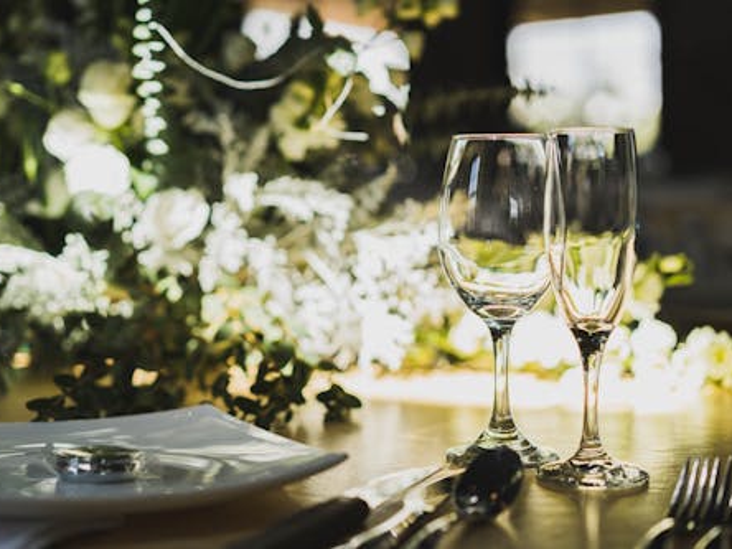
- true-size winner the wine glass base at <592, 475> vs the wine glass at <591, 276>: The wine glass.
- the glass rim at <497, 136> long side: 0.054 metres.
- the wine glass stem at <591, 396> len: 0.072 metres.
